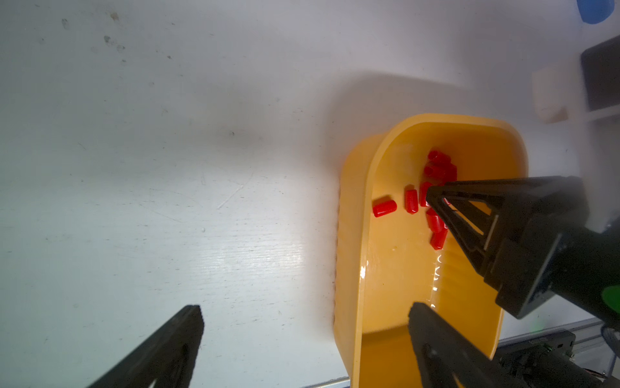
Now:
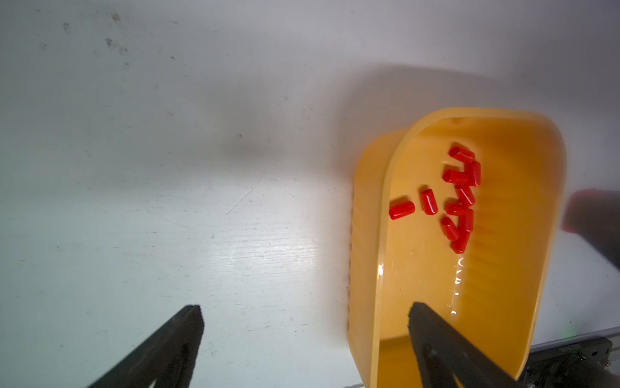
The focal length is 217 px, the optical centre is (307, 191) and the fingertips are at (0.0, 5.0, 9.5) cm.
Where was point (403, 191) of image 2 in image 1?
[386, 191]
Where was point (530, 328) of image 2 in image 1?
[498, 320]
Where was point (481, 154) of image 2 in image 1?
[457, 158]
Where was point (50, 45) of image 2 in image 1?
[49, 40]
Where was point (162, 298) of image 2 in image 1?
[151, 292]
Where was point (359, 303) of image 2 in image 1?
[344, 297]
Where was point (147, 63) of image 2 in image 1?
[144, 61]
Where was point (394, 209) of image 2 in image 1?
[378, 207]
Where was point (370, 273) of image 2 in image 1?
[354, 268]
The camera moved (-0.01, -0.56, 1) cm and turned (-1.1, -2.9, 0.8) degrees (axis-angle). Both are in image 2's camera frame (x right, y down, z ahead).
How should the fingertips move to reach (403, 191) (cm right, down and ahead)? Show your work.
Match in image 1: (386, 191)
Lens distortion: small
Without the rotation = (386, 191) rotated by (1.1, 2.9, -0.8) degrees = (399, 186)
Shift in y = 186 - 191 = -5 px, too small to triangulate
Depth ~ 20.8 cm
Right of the camera = (x - centre x) * depth / focal length = (403 - 307) * 20.8 / 217 = 9.2 cm
Down from the camera = (y - centre y) * depth / focal length = (191 - 191) * 20.8 / 217 = 0.0 cm
Offset = (right, down, depth) - fingertips = (9.2, 0.0, 20.8) - (0.0, 5.0, 9.5) = (9.2, -5.0, 11.3) cm
Between the fingers? no
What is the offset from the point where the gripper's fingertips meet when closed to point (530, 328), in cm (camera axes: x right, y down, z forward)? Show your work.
Match in image 1: (498, 320)
Lens distortion: small, but non-square pixels can throw off triangulation
Depth ~ 19.1 cm
Right of the camera ~ 19.7 cm
Down from the camera ~ 11.3 cm
Offset = (right, down, depth) - fingertips = (19.7, 11.3, 19.1) - (0.0, 5.0, 9.5) = (19.7, 6.3, 9.6) cm
Between the fingers? no
